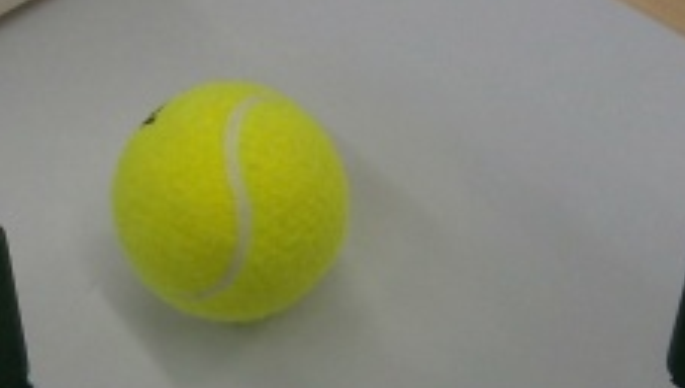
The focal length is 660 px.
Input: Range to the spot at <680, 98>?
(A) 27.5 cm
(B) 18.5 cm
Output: A
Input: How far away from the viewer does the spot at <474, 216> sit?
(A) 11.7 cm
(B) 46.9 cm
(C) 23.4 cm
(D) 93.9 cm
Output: C
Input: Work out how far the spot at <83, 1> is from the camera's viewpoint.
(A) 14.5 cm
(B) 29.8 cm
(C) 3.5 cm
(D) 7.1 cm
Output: B
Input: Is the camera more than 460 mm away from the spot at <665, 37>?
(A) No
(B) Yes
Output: A
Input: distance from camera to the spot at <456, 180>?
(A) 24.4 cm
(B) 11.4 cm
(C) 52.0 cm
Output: A
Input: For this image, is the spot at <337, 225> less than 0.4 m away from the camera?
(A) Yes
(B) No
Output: A
